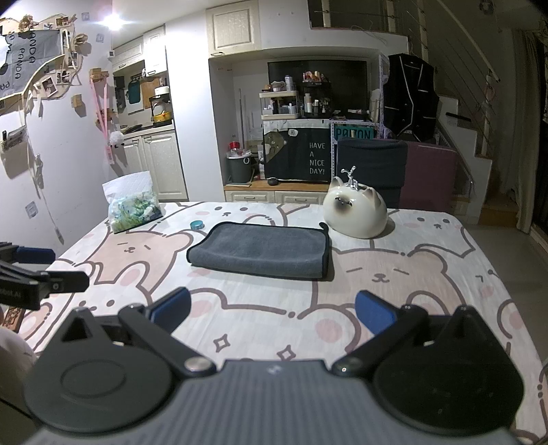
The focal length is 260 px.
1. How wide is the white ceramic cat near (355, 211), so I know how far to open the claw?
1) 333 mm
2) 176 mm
2
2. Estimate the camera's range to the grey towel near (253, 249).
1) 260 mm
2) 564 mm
2
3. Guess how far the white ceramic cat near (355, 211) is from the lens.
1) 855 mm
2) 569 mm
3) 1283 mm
2
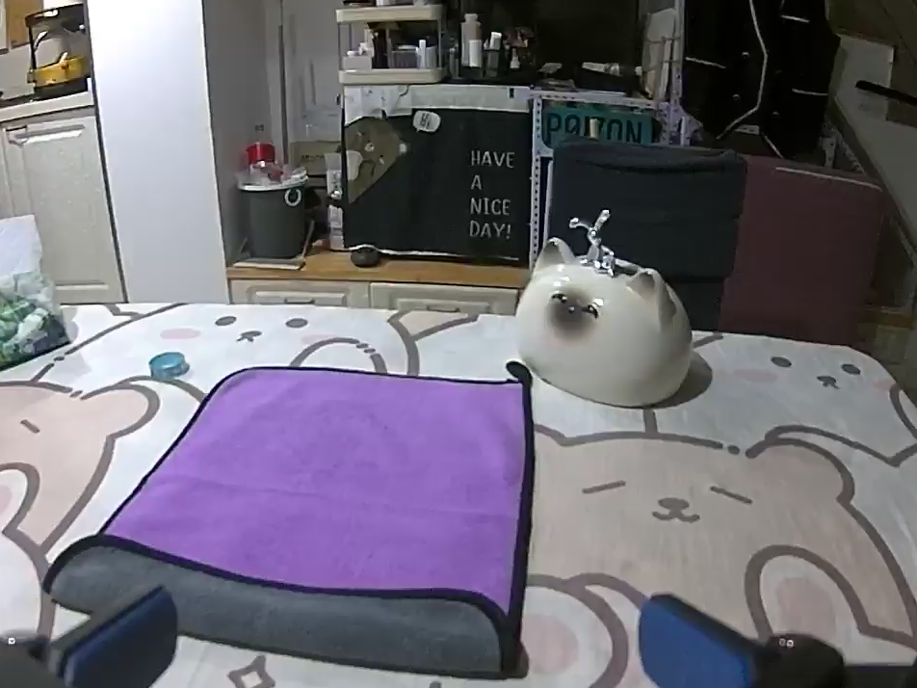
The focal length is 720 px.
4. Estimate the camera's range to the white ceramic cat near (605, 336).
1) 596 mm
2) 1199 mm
1
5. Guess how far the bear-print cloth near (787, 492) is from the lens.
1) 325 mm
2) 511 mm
2
